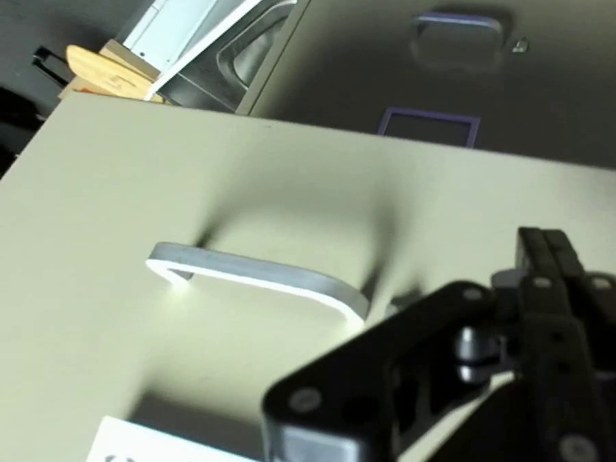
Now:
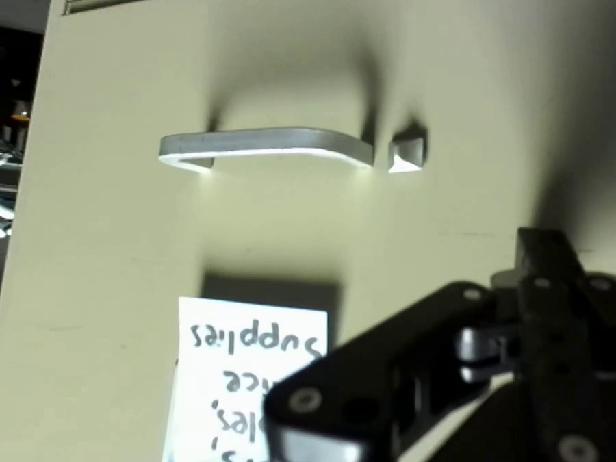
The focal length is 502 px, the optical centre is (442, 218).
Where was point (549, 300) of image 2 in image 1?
on the gripper
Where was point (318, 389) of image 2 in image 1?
on the gripper
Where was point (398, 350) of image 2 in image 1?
on the gripper
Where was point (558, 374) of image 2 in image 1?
on the gripper
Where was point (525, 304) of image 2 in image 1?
on the gripper
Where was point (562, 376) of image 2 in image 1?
on the gripper
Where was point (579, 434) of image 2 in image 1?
on the gripper
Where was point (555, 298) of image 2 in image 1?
on the gripper
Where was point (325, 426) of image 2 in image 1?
on the gripper
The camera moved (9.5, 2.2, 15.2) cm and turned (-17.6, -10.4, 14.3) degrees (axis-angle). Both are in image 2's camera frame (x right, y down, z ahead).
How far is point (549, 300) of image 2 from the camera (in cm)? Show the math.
Same point in image 1: it moves with the camera, so can't triangulate
Depth by eye ≈ 12.3 cm
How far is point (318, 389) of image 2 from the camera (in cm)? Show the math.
Same point in image 1: it moves with the camera, so can't triangulate
Depth by eye ≈ 9.4 cm
